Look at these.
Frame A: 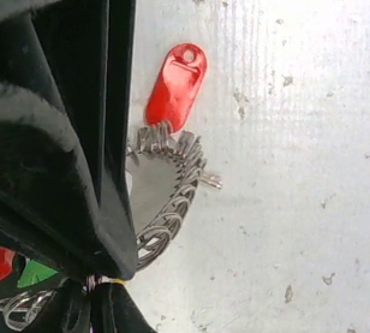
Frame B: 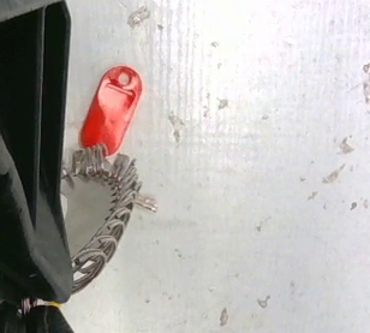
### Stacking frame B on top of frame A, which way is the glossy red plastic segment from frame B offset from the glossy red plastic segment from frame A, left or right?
left

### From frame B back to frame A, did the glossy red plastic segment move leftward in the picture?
no

